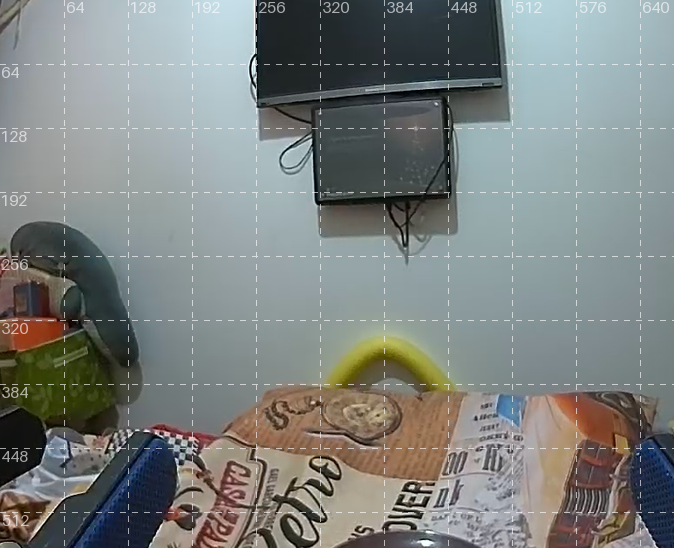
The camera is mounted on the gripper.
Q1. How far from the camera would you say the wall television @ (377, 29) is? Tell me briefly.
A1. About 1.46 metres.

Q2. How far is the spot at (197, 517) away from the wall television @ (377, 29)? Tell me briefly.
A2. About 1.36 metres, straight-line.

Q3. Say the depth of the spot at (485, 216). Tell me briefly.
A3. 1.52 metres.

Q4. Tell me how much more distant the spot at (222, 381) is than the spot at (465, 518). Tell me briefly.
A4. Around 1.20 metres deeper.

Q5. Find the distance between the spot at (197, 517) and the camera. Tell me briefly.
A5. Estimated at 0.59 metres.

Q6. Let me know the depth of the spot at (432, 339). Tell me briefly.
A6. Around 1.60 metres.

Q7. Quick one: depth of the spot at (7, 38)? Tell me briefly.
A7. Around 1.87 metres.

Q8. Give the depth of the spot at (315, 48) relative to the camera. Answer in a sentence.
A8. Its depth is about 1.51 metres.

